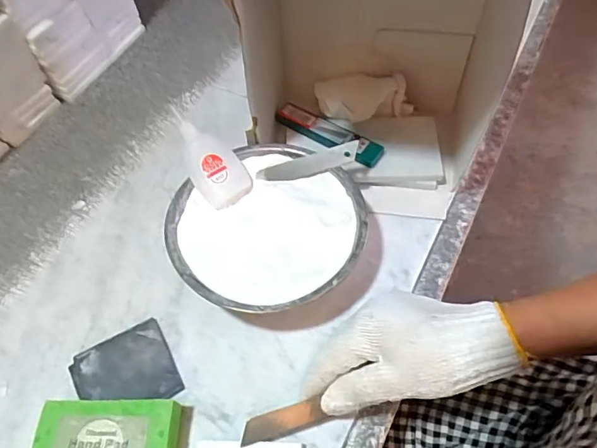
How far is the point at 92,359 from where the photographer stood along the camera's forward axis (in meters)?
0.404

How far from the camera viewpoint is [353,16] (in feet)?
1.485

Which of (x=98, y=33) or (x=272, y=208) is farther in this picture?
(x=98, y=33)

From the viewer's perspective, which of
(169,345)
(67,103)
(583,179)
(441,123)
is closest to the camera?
(169,345)

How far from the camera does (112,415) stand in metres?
0.353

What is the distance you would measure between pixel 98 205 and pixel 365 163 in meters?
0.273

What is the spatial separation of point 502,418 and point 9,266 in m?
0.460

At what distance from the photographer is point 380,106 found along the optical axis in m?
0.503

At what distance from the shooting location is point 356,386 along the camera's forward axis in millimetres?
346

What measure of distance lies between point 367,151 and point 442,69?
130 mm

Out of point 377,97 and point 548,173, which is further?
point 548,173

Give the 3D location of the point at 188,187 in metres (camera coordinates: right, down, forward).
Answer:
(-0.097, -0.032, 0.441)

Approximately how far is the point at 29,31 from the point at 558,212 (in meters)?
1.364

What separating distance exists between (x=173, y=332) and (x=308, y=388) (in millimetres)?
129

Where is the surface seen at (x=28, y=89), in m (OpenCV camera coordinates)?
(-0.310, -0.154, 0.571)

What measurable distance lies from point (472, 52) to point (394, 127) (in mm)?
100

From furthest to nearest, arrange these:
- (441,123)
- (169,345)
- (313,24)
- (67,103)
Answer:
(67,103)
(441,123)
(313,24)
(169,345)

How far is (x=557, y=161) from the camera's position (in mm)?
1535

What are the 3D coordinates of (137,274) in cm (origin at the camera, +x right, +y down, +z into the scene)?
(-14.4, 4.6, 44.9)

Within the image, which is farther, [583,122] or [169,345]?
[583,122]

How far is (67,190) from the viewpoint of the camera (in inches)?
20.60

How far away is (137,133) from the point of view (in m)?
0.564

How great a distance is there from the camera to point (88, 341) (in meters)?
0.417
